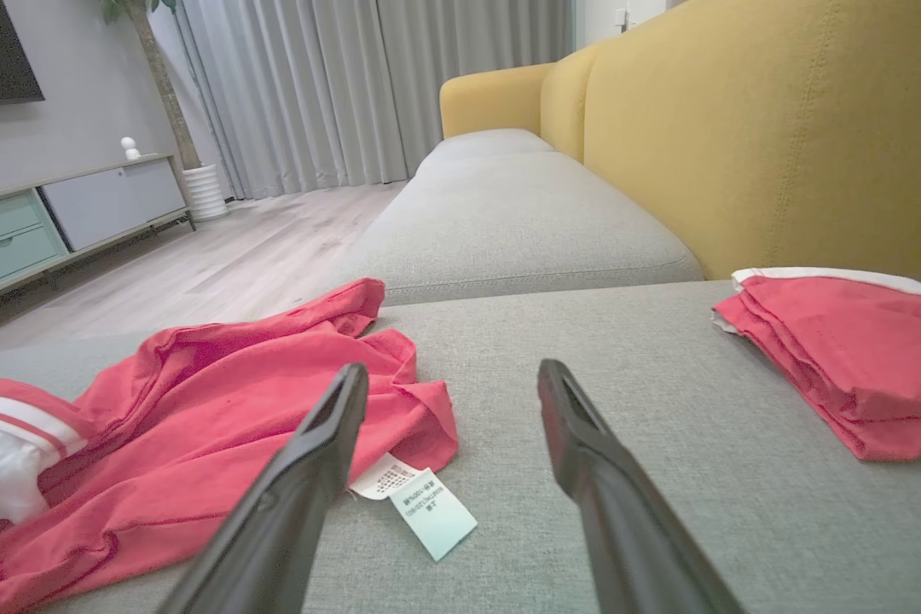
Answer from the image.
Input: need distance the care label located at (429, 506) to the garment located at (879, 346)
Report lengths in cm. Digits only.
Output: 24.6
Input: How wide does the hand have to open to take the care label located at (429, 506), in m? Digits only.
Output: 0.024
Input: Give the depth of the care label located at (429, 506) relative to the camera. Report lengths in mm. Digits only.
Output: 188
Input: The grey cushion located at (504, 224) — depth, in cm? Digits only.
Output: 65.4
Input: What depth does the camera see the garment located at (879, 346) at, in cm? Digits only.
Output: 20.9
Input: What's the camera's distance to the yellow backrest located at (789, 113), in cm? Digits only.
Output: 42.3
